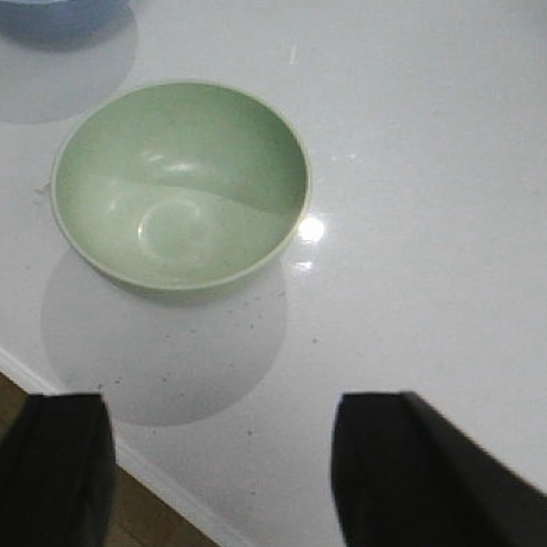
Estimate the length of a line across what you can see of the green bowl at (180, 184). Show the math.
Real size ≈ 12.8 cm
Opposite edges: (52, 186), (309, 186)
Apparent size = 309 − 52 = 257 px
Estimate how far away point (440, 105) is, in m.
0.451
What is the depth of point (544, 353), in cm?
36.2
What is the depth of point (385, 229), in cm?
40.2
